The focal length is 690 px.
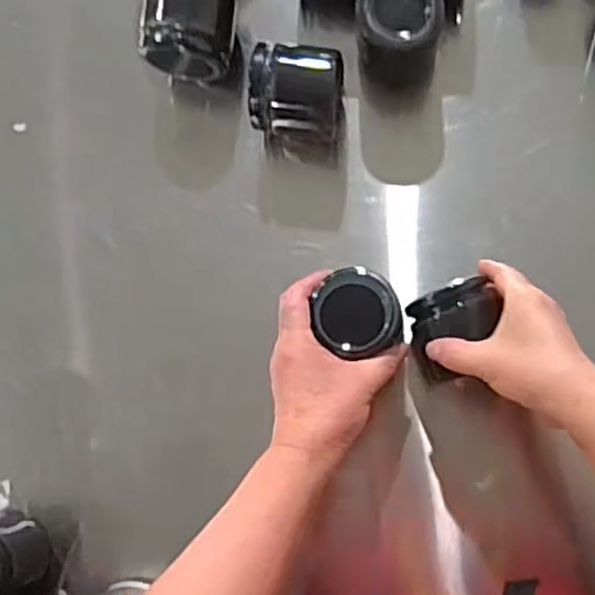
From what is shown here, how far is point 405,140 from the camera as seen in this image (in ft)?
1.878

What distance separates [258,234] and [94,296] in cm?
13.9

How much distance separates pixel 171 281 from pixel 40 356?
0.389ft

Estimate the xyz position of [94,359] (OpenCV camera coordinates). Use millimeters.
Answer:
(-159, 51, 587)

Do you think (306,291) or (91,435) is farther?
(91,435)

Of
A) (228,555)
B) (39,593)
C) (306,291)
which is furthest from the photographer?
(39,593)

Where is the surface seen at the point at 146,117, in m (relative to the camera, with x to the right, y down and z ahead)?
(-0.117, -0.144, 0.594)

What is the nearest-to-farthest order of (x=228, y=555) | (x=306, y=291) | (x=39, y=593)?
(x=228, y=555) < (x=306, y=291) < (x=39, y=593)

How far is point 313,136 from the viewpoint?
1.876 ft

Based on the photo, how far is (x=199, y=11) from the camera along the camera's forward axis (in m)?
0.556

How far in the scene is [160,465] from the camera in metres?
0.573

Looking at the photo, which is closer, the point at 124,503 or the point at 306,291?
the point at 306,291

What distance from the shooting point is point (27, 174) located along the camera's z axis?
0.608 meters

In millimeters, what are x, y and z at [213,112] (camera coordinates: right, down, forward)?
(-65, -151, 597)

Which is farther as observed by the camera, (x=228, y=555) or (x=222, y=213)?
(x=222, y=213)

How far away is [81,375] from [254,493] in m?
0.219

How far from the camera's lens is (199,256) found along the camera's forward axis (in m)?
0.586

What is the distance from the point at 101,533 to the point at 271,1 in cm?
45.3

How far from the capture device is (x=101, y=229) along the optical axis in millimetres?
590

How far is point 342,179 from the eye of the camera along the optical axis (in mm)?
577

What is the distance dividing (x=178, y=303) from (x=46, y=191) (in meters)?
0.139

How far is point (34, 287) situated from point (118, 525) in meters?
0.200

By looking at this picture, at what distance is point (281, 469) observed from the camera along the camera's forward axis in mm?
440
